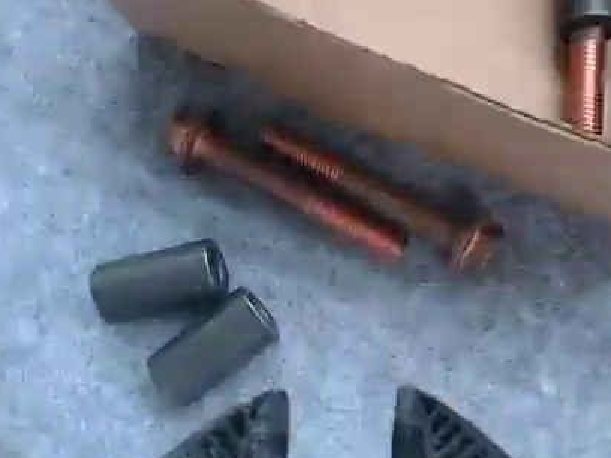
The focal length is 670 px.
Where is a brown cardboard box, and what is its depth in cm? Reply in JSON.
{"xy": [414, 32], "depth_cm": 20.4}
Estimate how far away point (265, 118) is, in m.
0.208
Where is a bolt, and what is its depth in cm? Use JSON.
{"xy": [196, 144], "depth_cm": 20.3}
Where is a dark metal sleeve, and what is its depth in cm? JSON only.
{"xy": [163, 282], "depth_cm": 19.2}
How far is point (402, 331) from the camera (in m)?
0.195
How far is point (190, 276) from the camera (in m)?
0.191
